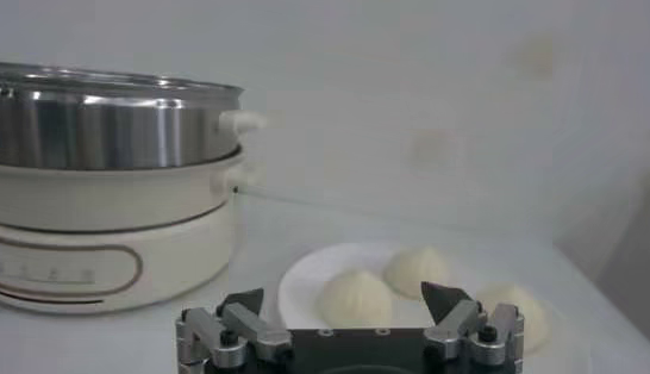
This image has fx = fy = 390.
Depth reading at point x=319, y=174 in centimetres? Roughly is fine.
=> ~77 cm
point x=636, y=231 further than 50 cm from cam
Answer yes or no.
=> Yes
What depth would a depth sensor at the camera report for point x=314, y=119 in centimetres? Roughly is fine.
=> ~75 cm
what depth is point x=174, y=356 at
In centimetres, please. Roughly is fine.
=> ~34 cm
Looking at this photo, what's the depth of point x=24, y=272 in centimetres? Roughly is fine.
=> ~36 cm
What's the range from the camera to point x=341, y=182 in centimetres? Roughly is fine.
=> ~76 cm
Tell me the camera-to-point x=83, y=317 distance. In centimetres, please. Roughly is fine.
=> ~38 cm
